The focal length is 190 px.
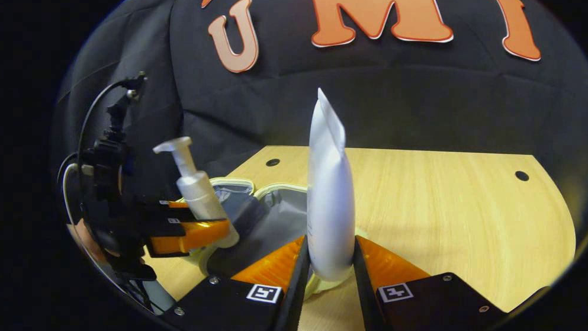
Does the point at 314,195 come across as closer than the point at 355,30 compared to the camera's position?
Yes

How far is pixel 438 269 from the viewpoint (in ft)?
0.672

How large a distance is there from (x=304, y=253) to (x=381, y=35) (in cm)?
48.8

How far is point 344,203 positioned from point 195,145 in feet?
3.022

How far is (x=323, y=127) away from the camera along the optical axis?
10.3 cm

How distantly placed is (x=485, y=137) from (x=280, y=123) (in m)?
0.670

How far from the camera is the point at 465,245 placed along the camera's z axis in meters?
0.215

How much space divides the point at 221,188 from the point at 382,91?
1.734 ft

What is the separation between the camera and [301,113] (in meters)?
0.581

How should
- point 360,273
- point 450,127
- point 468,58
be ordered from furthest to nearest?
point 450,127 > point 468,58 > point 360,273

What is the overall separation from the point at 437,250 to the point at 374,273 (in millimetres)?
279

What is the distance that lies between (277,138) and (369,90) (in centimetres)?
39.2

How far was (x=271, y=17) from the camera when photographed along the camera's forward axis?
38.1 centimetres

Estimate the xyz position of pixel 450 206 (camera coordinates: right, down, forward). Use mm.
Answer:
(334, 111, 306)

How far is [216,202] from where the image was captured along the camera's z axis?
235 mm

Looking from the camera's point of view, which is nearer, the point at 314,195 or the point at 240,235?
the point at 314,195

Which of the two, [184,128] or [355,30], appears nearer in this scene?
[355,30]

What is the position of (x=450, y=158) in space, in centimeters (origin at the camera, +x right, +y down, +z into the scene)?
(46.1, -1.7, 42.6)

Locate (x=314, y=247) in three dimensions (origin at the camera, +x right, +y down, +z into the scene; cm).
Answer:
(1.1, 6.0, 11.3)

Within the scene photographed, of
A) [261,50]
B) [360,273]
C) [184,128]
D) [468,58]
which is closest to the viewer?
[360,273]

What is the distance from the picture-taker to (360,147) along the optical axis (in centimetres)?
58.0

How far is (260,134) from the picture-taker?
73.3 centimetres

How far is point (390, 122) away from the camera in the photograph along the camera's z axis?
467 millimetres
